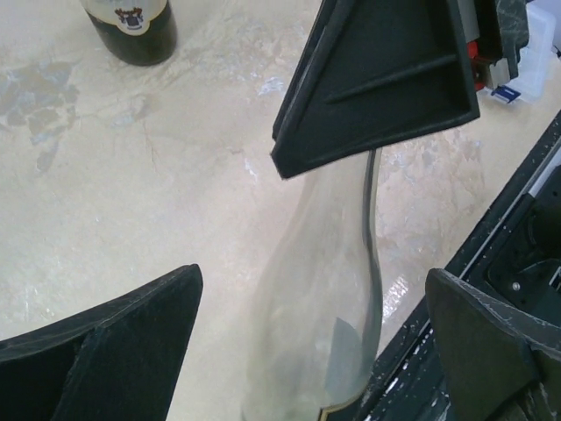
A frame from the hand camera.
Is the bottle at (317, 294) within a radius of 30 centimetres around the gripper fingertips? yes
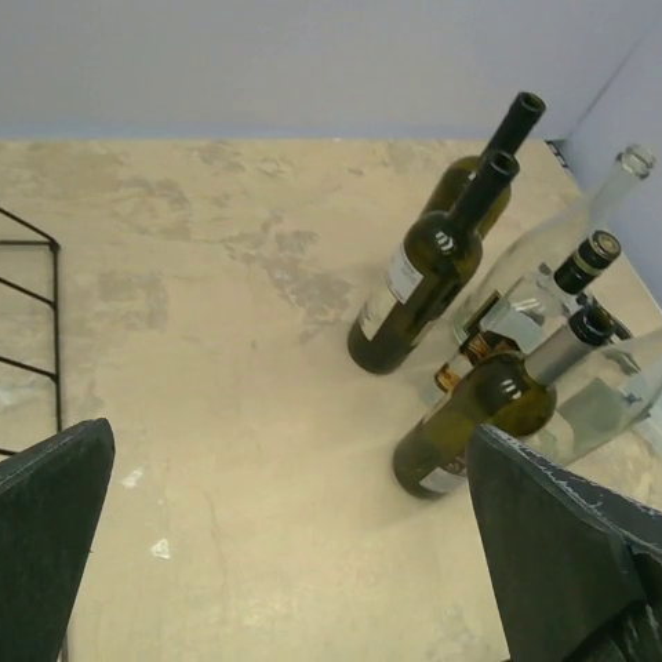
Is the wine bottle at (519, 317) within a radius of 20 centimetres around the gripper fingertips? no
